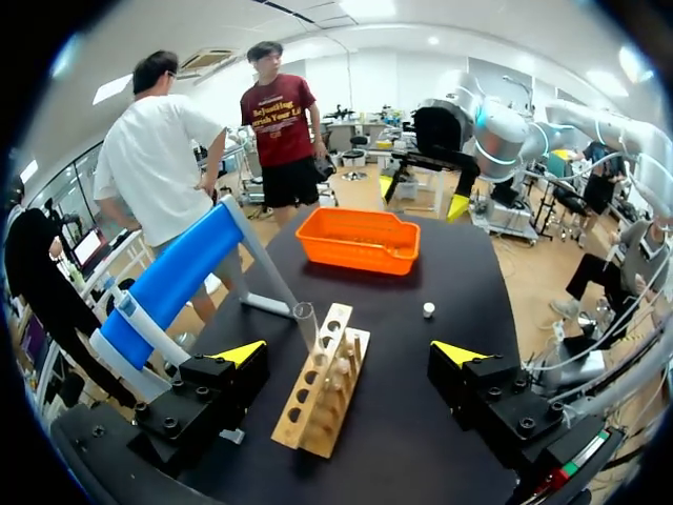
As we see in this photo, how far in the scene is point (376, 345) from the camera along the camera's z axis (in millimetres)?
398

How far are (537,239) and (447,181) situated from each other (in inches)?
66.95

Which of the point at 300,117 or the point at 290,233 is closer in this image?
the point at 290,233

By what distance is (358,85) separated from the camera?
12.443 ft

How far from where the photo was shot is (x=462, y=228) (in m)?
0.673

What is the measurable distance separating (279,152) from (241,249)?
1.154 m

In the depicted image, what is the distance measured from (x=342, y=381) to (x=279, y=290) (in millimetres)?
204

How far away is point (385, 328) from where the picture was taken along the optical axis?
425mm

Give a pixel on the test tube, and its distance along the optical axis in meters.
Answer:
(307, 323), 0.229 meters

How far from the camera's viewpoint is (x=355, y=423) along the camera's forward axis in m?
0.288

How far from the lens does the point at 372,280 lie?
0.526 metres

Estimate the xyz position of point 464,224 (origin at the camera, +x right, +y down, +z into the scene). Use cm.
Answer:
(39.7, -13.0, 67.4)

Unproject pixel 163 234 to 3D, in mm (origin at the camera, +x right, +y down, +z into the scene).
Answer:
(-755, -120, 685)

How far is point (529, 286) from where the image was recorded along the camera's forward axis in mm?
1382

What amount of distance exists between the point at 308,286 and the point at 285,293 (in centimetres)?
10.7

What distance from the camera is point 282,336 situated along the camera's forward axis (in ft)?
1.392

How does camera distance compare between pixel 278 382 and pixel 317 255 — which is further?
pixel 317 255

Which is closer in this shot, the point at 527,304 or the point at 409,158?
the point at 409,158
